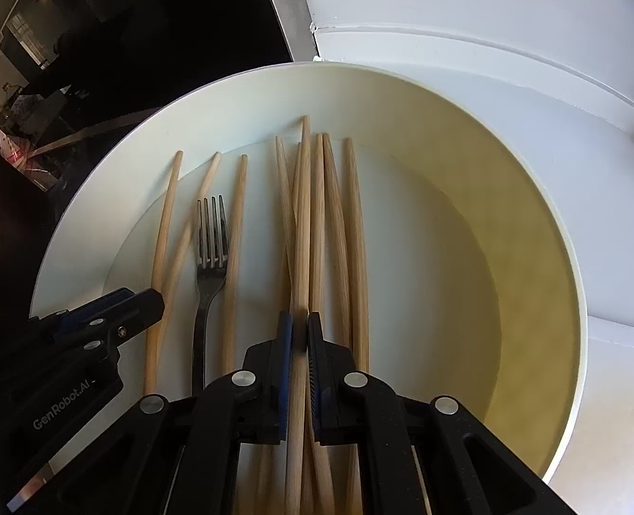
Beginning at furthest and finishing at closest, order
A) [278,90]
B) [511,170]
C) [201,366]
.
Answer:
[278,90]
[201,366]
[511,170]

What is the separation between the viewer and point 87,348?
8.3 cm

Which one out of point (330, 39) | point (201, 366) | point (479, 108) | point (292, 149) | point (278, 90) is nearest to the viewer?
point (201, 366)

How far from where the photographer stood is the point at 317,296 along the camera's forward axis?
5.49 inches

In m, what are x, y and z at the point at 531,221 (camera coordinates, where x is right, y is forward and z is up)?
(0.088, 0.095, 0.014)

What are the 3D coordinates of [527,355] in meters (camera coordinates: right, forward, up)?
(0.090, 0.094, -0.041)

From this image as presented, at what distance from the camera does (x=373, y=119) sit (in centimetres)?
15.5

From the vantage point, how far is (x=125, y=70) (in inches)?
9.37

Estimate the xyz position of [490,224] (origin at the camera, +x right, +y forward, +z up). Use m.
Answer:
(0.087, 0.126, 0.016)

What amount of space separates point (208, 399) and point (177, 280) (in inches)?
4.62

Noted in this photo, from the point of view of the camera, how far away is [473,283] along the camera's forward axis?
0.440 feet

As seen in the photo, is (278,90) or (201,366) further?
(278,90)

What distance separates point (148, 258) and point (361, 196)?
0.487 ft

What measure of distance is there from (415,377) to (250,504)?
108mm

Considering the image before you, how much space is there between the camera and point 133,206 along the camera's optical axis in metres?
0.19

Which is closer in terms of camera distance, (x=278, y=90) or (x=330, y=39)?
(x=278, y=90)

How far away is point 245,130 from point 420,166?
12.1 centimetres

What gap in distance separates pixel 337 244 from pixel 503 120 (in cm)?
20.0

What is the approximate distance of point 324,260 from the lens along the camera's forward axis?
150 millimetres

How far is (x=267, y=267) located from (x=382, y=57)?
0.845 feet

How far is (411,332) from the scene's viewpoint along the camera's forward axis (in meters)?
0.13

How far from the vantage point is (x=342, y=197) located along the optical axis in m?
0.16

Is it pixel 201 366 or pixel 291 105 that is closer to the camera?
pixel 201 366
